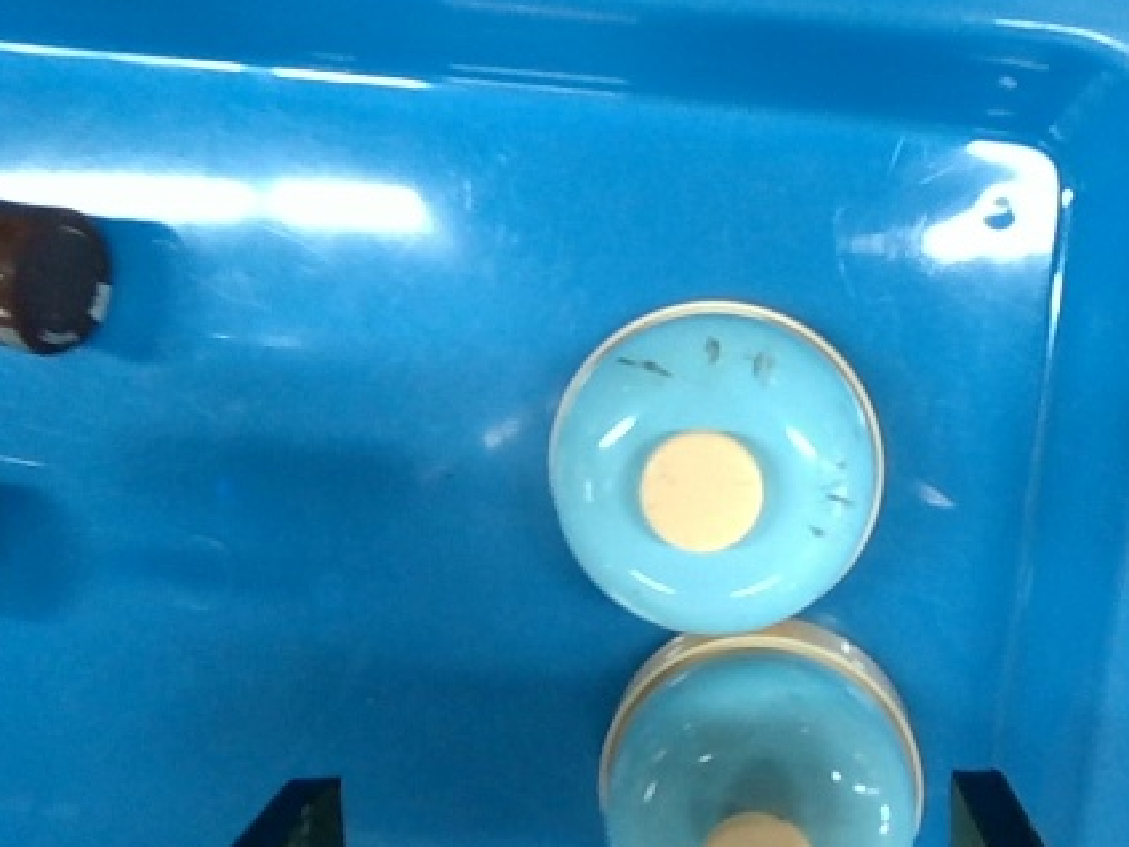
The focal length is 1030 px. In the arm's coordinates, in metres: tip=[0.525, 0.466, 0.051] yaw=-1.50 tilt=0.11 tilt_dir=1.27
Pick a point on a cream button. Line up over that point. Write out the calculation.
Cream button: at (760, 821)
Spot straight below the gripper: (667, 735)
Gap right in the picture ~ 0.017 m
Gap up in the picture ~ -0.010 m
Picture right, in the arm's axes = (cos(yaw), sin(yaw)) = (cos(-1.50), sin(-1.50)) = (0.071, -0.997)
Picture up, in the arm's axes = (-sin(yaw), cos(yaw)) = (0.997, 0.071)
Move = gap right * picture right + gap up * picture up = 0.017 * (0.071, -0.997) + (-0.010) * (0.997, 0.071) = (-0.009, -0.018) m
Goal = tip + move = (0.525, 0.466) + (-0.009, -0.018) = (0.516, 0.448) m
Distance to move = sqrt((-0.009)**2 + (-0.018)**2) = 0.02012 m
Lined up before moving (within 0.02 m)? 0.02012 >= 0.02, so no
